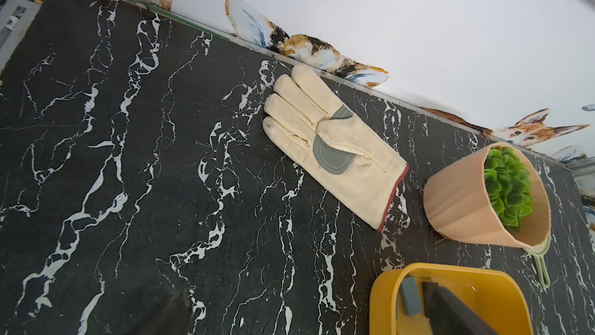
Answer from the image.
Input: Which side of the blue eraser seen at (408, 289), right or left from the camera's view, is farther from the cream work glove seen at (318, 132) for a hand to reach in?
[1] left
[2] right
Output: [2] right
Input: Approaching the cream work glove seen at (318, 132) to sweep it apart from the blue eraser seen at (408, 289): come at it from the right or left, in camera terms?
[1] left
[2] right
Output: [2] right
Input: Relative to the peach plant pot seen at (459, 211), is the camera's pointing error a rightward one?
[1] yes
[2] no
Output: [2] no
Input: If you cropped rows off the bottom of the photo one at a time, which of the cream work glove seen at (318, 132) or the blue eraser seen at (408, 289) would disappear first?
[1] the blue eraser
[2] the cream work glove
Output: [1] the blue eraser
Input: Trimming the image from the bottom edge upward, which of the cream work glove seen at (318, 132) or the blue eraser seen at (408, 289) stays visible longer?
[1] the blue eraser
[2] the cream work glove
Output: [2] the cream work glove
